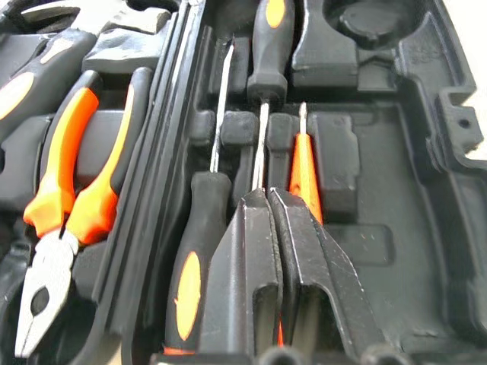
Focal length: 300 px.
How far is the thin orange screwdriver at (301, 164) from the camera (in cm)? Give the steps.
Real size: about 1.1 cm
Endpoints: (291, 166), (315, 163)
Size in the image = sqrt((315 - 291)^2 + (166 - 163)^2) = 24 px
Distance = focal length * real size / size in the image = 300 * 1.1 / 24 = 13.8 cm
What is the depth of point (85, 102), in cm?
16.7
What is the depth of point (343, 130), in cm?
14.0
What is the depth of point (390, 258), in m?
0.131
